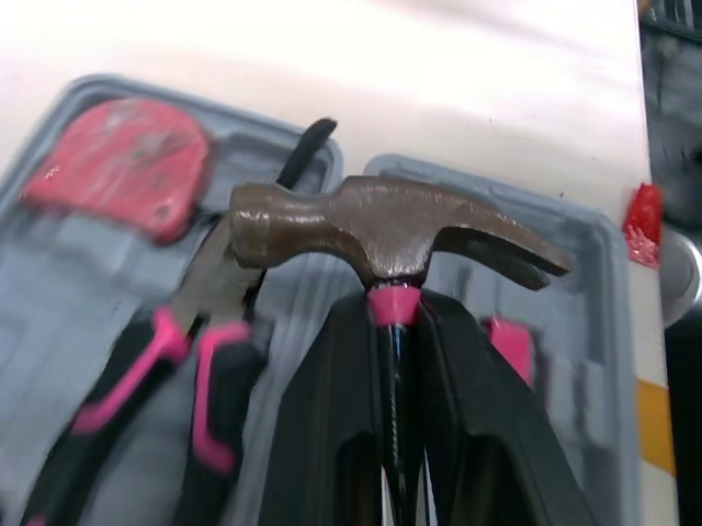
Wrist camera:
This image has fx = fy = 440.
Determine whether the red tape measure is wider than 0.98 in. Yes or no?
Answer:
yes
